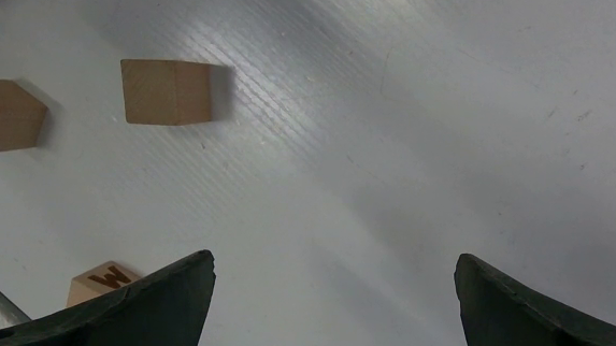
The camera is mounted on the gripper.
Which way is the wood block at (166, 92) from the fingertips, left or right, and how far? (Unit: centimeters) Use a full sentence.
Laterally, the wood block at (166, 92) lies away from the gripper tips by 8.1 cm to the left.
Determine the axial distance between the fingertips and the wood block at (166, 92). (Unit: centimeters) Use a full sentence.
The wood block at (166, 92) lies ahead of the gripper tips, along the gripper axis, by 8.6 cm.
